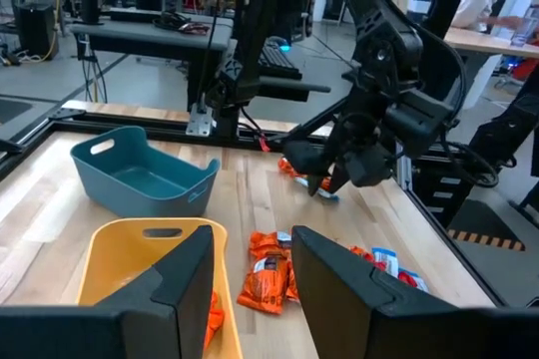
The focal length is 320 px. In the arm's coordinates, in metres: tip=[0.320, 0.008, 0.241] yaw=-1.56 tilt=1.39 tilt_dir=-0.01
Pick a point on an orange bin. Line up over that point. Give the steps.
Orange bin: at (125, 252)
Spot straight below the gripper: below the image
Gap right in the image ≈ -0.106 m
Gap up in the image ≈ 0.196 m
Image right, in the arm's axes = (cos(yaw), sin(yaw)) = (cos(-1.56), sin(-1.56)) = (0.011, -1.000)
Image up, in the arm's axes = (-sin(yaw), cos(yaw)) = (1.000, 0.011)
Move = gap right × image right + gap up × image up = -0.106 × (0.011, -1.000) + 0.196 × (1.000, 0.011) = (0.195, 0.108) m
Target = tip + move = (0.320, 0.008) + (0.195, 0.108) = (0.515, 0.116) m
Distance to move = √(0.195² + 0.108²) = 0.223 m
Already lined up (within 0.02 m)? 0.223 ≥ 0.02, so no
